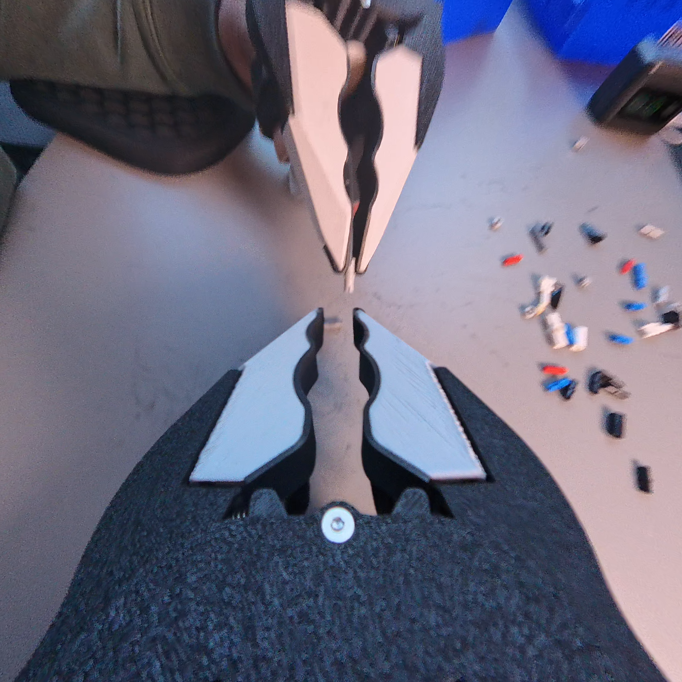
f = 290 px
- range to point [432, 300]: 21.1 centimeters
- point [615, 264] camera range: 24.5 centimeters
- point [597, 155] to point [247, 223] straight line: 36.3 centimeters
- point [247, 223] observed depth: 21.6 centimeters
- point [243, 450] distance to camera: 6.9 centimeters
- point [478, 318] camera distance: 21.0 centimeters
